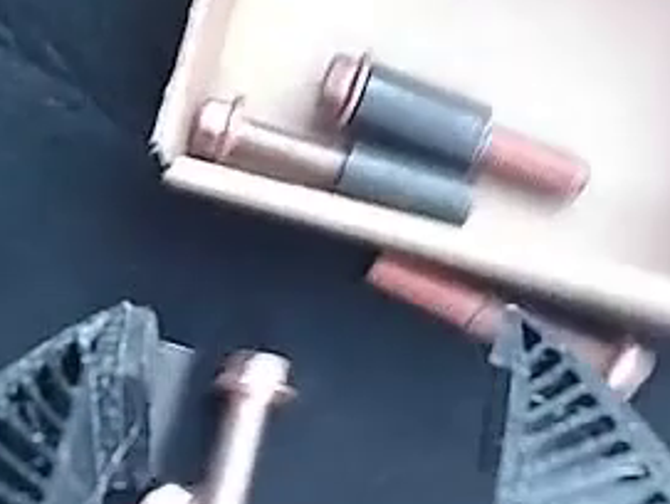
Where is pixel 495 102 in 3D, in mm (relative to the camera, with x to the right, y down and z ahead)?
(43, -41, 308)

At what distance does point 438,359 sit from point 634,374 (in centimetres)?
4.9

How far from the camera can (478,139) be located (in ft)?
0.958

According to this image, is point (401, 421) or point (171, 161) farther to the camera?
point (401, 421)

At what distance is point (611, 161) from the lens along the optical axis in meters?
0.311

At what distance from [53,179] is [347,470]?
0.111 metres

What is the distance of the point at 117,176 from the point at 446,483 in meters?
0.120

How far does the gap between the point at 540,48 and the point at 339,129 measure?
2.34 inches

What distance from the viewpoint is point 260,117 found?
0.301m

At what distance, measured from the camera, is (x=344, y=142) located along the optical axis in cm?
30.0

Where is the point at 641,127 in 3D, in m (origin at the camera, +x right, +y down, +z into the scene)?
(0.082, -0.034, 0.312)

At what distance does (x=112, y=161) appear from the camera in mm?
298

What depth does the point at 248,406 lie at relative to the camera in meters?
0.291

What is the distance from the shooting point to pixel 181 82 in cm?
26.0

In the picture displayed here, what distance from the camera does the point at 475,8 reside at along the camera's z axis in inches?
12.17

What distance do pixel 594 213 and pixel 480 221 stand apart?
30 millimetres

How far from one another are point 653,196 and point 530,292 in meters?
0.044

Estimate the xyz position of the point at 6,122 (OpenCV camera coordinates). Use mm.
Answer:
(-89, -35, 295)

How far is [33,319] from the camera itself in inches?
11.57
